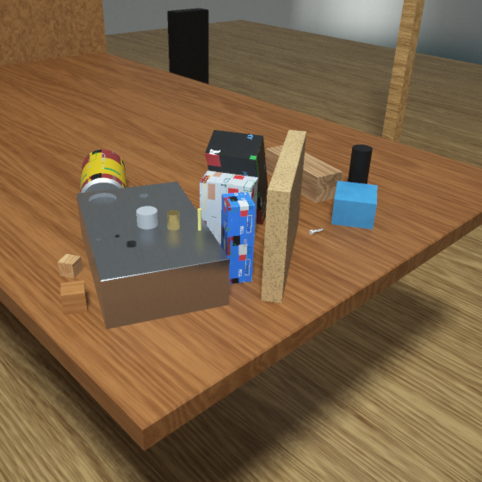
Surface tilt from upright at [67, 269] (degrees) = 0
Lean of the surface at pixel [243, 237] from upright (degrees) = 0
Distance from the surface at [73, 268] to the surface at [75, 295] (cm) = 7.3
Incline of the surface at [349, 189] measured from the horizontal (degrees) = 0
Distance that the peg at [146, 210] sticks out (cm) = 1.8
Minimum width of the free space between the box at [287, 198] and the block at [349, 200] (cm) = 4.9
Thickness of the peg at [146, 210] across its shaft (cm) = 2.4
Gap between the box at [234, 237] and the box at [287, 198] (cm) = 1.7
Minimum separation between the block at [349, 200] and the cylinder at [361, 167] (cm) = 2.8
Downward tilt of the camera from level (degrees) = 30
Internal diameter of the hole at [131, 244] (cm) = 1.6
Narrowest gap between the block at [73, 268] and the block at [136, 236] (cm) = 0.9
